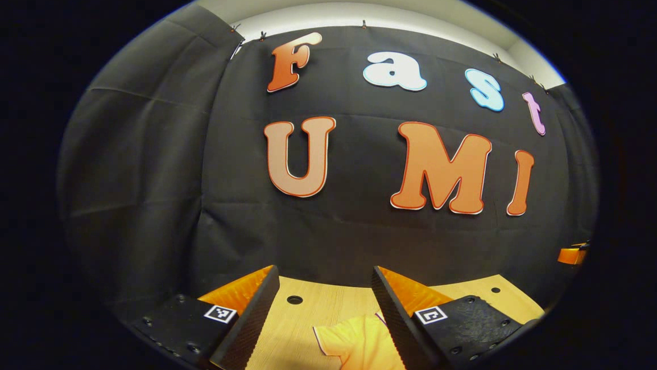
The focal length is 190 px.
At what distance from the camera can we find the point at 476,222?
461 mm

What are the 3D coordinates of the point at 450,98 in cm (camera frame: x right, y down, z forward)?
(40.7, -33.2, 44.1)

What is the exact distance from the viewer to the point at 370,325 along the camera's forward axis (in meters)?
0.38

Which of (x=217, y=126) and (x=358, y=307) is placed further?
(x=217, y=126)

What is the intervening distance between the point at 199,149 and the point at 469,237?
3.660ft

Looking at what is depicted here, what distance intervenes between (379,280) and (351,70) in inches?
27.83

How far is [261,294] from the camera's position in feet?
0.31

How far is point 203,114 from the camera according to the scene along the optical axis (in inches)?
23.73

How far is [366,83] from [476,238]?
0.73m

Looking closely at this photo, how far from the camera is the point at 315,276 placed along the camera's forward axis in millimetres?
661

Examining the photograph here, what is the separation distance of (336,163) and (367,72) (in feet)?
1.31

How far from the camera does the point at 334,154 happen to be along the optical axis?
0.59 meters

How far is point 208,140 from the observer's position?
25.41 inches

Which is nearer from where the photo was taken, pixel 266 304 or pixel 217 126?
pixel 266 304

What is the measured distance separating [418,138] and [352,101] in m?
0.26

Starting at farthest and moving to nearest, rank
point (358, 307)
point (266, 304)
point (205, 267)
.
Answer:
1. point (205, 267)
2. point (358, 307)
3. point (266, 304)

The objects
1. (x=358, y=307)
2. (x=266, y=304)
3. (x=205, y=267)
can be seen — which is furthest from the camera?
(x=205, y=267)

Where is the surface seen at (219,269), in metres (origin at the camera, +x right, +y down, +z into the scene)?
(-0.485, 0.421, 0.622)

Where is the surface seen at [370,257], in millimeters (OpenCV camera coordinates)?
(150, 292, 594)

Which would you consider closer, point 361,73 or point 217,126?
point 361,73

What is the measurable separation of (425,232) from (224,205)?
76.7 centimetres

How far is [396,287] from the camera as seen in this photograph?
102 millimetres

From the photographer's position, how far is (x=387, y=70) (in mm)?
502
